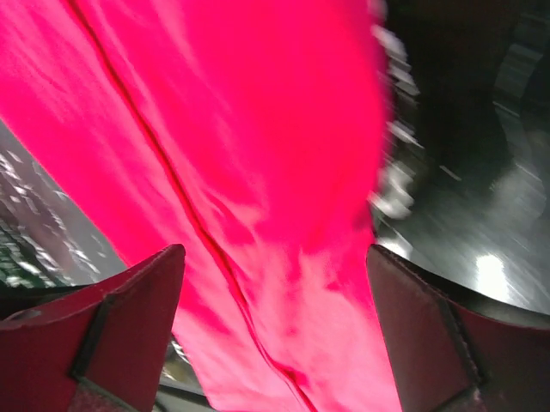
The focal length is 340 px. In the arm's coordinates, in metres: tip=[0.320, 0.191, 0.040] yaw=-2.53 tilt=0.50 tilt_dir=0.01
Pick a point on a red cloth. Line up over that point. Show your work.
Red cloth: at (210, 126)
Where the gripper would land: (297, 219)
Gap right in the picture ≈ -0.044 m
Gap up in the picture ≈ 0.043 m
Picture right, in the arm's axes = (cos(yaw), sin(yaw)) = (cos(-2.53), sin(-2.53)) = (-0.819, -0.574)
Picture up, in the arm's axes = (-sin(yaw), cos(yaw)) = (0.574, -0.819)
Move = gap right × picture right + gap up × picture up = -0.044 × (-0.819, -0.574) + 0.043 × (0.574, -0.819) = (0.061, -0.010) m
Target = tip + move = (0.320, 0.191) + (0.061, -0.010) = (0.381, 0.181) m
Distance to move = √(0.061² + (-0.010)²) = 0.062 m
Lined up before the move (within 0.02 m)? 0.062 ≥ 0.02, so no
